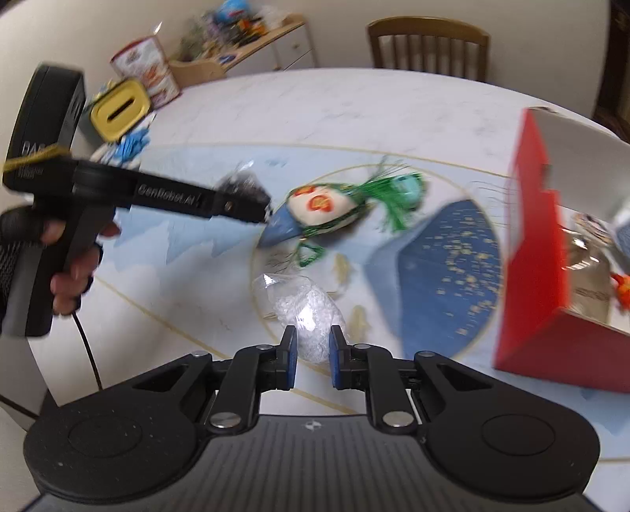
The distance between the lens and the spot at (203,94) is 66 cm.
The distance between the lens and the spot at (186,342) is 26 cm.
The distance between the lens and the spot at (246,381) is 7 cm.
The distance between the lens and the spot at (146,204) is 14 cm.
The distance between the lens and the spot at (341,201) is 27 cm.
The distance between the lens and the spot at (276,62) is 89 cm.
